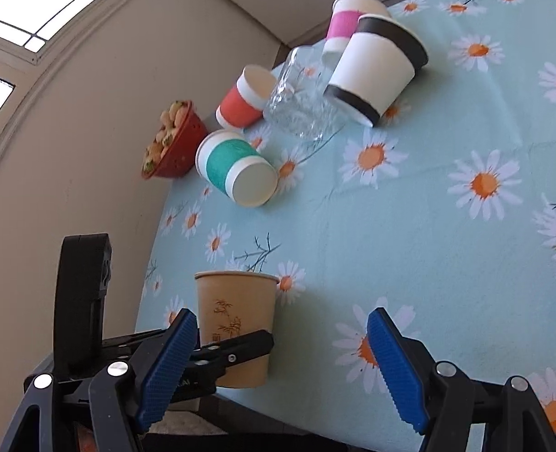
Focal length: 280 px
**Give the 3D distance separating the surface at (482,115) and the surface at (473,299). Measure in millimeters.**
142 millimeters

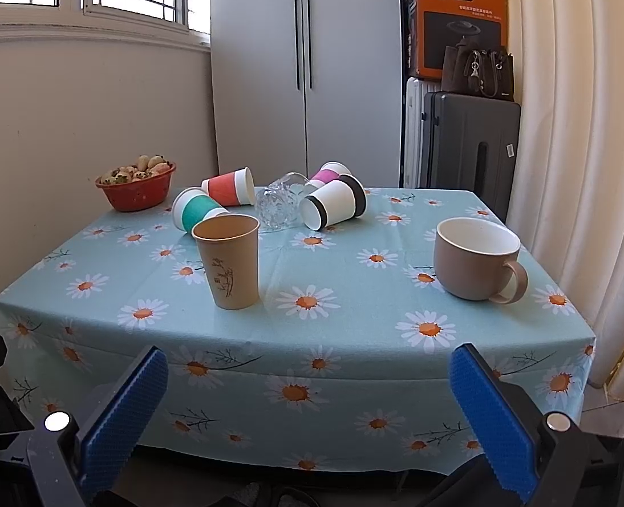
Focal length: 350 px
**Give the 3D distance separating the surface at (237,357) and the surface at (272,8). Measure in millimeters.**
1811 millimeters

